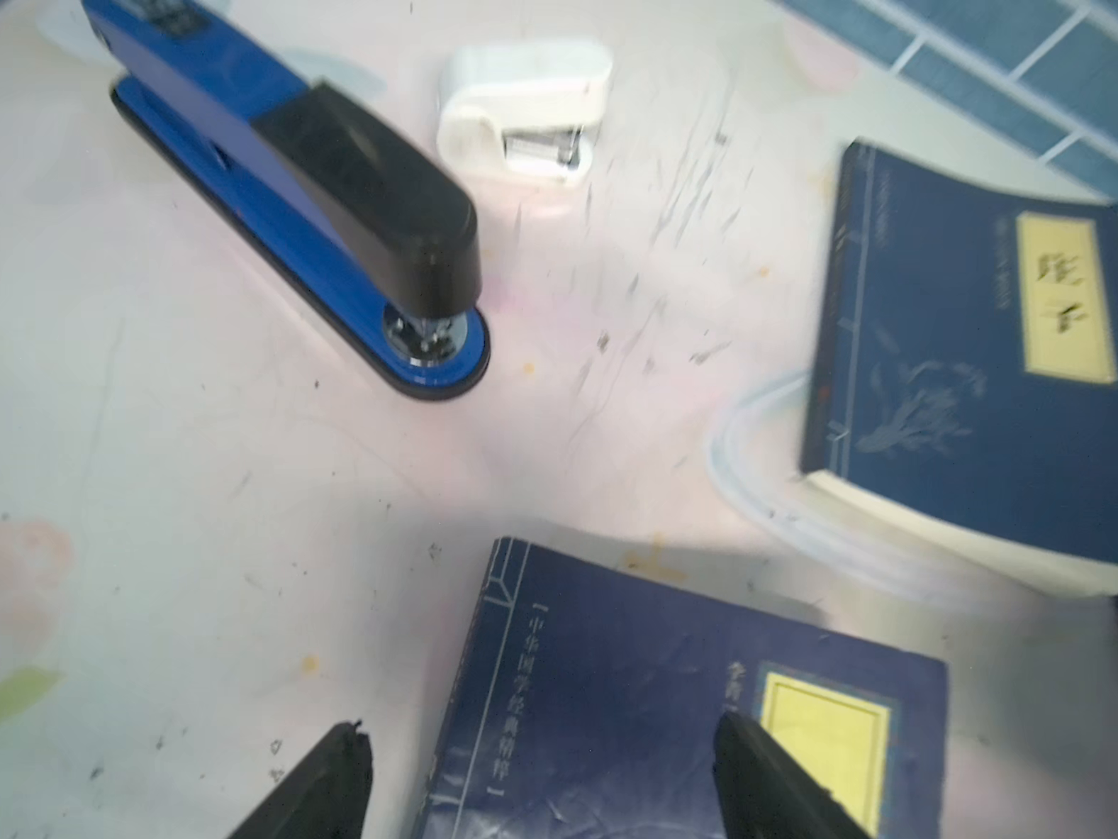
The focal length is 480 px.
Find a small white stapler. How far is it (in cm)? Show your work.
Position in the image: (522, 93)
Opposite edges: (439, 102), (602, 114)
Size in the image = sqrt((602 - 439)^2 + (114 - 102)^2) = 163 px
Real size ≈ 5.9 cm
Distance from the camera = focal length * real size / size in the image = 480 * 5.9 / 163 = 17.4 cm
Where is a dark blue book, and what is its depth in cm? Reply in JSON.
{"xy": [985, 427], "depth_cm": 19.6}
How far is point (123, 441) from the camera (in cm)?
14.2
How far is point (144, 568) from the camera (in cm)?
13.5
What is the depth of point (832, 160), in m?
0.251
